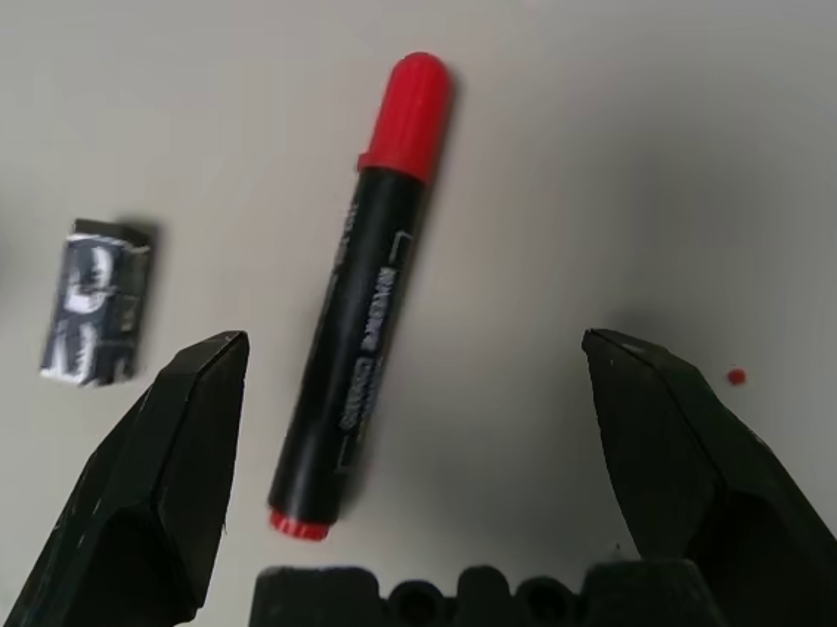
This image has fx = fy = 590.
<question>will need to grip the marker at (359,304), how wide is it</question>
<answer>Best guess: 20 mm.</answer>
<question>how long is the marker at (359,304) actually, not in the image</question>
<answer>Maybe 125 mm.</answer>
